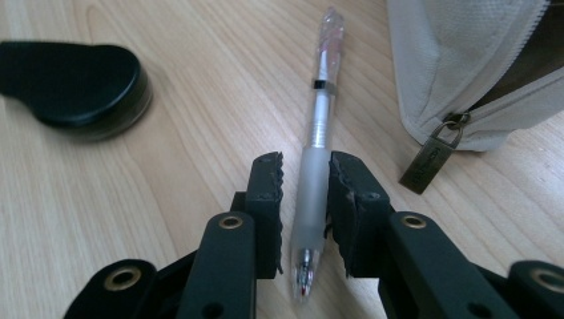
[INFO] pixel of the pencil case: (459, 73)
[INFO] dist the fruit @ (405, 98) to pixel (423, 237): Not in view.
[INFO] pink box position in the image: No pink box visible.
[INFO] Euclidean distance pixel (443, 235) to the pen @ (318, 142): 1.9 inches.
